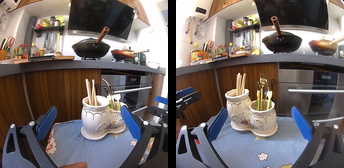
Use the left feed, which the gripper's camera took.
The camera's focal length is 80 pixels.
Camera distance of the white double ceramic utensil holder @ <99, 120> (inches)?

Approximately 8.2 inches.

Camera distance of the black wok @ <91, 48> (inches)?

Approximately 22.9 inches.

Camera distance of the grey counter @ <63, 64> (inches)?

Approximately 15.3 inches.

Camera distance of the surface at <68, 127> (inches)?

Approximately 11.7 inches.

